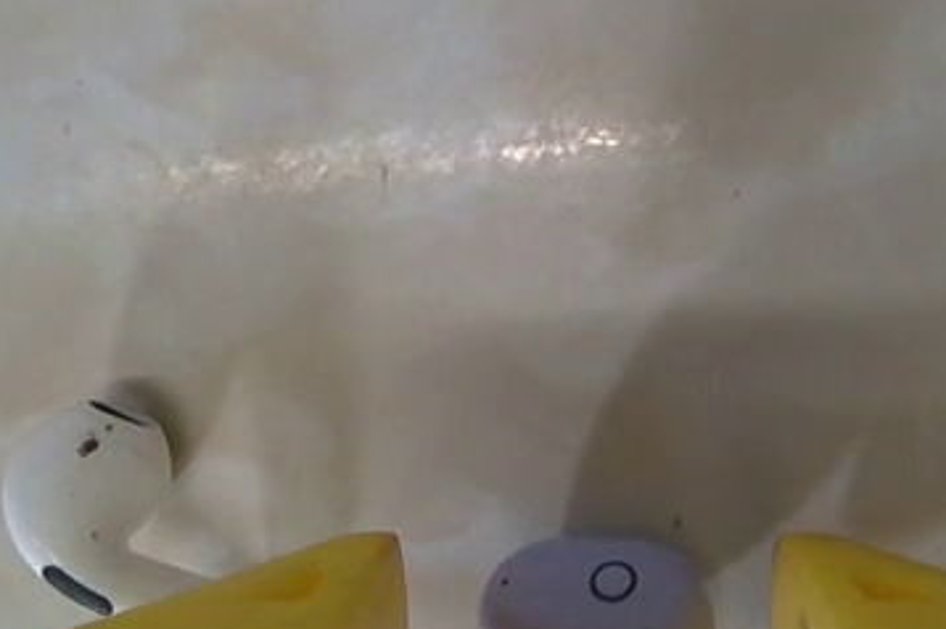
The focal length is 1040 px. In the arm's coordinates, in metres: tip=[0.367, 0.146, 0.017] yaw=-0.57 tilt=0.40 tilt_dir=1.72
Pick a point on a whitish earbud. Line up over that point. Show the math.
Whitish earbud: at (595, 625)
Spot straight below the gripper: (589, 586)
Offset right in the image ≈ 0.002 m
Offset up in the image ≈ -0.001 m
Image right, in the arm's axes = (cos(yaw), sin(yaw)) = (cos(-0.57), sin(-0.57)) = (0.842, -0.540)
Image up, in the arm's axes = (-sin(yaw), cos(yaw)) = (0.540, 0.842)
Move = offset right × image right + offset up × image up = 0.002 × (0.842, -0.540) + (-0.001) × (0.540, 0.842) = (0.001, -0.002) m
New position = tip + move = (0.367, 0.146) + (0.001, -0.002) = (0.368, 0.144) m
Distance to move = √(0.001² + (-0.002)²) = 0.002 m
Lined up already (within 0.02 m)? 0.002 < 0.02, so yes
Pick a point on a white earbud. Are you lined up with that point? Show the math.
White earbud: at (91, 474)
Spot straight below the gripper: (589, 586)
Offset right in the image ≈ -0.050 m
Offset up in the image ≈ 0.006 m
Image right, in the arm's axes = (cos(yaw), sin(yaw)) = (cos(-0.57), sin(-0.57)) = (0.842, -0.540)
Image up, in the arm's axes = (-sin(yaw), cos(yaw)) = (0.540, 0.842)
Move = offset right × image right + offset up × image up = -0.050 × (0.842, -0.540) + 0.006 × (0.540, 0.842) = (-0.039, 0.032) m
New position = tip + move = (0.367, 0.146) + (-0.039, 0.032) = (0.328, 0.178) m
Distance to move = √((-0.039)² + 0.032²) = 0.050 m
Lined up (within 0.02 m)? 0.050 ≥ 0.02, so no
